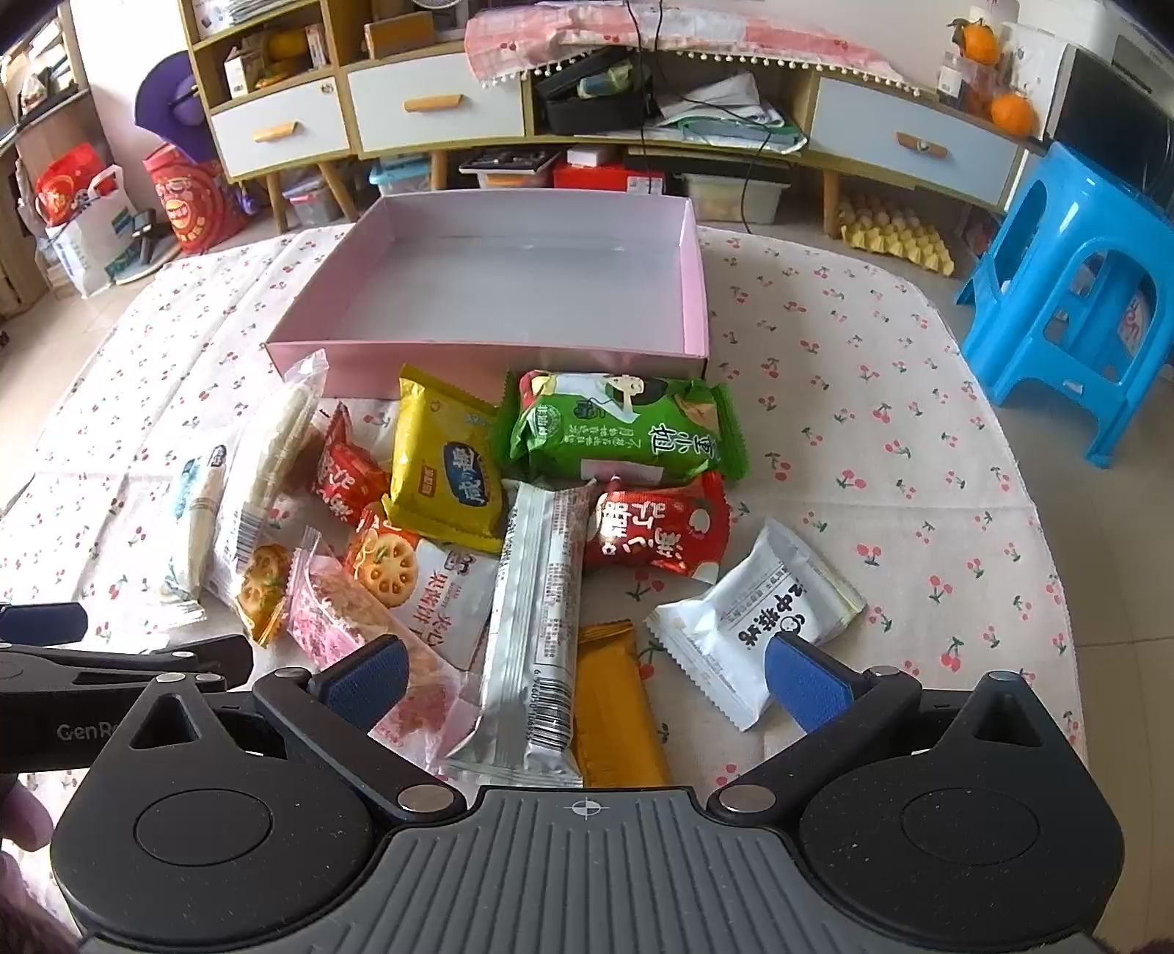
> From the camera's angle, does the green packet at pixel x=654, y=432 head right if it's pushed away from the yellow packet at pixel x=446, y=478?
Yes.
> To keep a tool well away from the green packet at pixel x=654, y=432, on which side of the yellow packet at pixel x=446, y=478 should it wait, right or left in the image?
Left.
